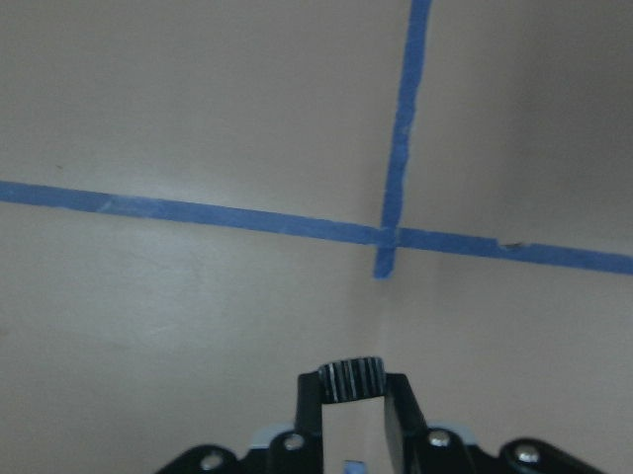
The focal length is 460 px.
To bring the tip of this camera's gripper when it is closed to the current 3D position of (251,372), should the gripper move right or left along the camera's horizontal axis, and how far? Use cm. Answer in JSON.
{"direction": "left", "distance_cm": 4.4}

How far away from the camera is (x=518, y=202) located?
19.9cm

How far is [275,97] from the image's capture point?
196mm

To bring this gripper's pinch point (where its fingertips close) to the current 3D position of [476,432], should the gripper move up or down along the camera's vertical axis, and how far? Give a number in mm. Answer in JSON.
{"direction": "down", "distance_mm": 35}

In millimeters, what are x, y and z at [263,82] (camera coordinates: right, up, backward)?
(-23, 66, -196)

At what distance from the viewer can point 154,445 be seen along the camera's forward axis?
229mm

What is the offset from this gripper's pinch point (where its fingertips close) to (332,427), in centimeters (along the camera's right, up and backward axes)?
(-0.5, -3.4, -6.1)

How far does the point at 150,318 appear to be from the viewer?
21.7cm

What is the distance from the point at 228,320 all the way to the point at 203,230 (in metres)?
0.044

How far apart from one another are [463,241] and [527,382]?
2.92 inches

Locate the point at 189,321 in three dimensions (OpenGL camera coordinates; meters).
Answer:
(-0.061, -0.040, -0.217)

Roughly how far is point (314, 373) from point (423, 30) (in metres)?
0.142

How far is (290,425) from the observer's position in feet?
0.387

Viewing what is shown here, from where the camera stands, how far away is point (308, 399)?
13.1 centimetres

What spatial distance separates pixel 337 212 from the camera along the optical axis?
0.203m

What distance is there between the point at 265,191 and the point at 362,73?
0.065 m

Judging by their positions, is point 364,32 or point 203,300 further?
point 203,300

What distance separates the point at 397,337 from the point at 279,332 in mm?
54

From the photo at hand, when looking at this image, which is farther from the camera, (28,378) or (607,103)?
(28,378)

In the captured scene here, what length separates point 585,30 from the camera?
185mm

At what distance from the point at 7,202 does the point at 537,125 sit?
0.781 ft

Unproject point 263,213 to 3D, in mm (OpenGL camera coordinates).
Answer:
(-25, 10, -205)

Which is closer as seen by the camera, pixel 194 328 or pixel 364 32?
pixel 364 32

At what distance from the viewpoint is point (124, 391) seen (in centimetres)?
22.5

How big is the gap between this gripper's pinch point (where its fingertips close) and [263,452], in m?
0.057
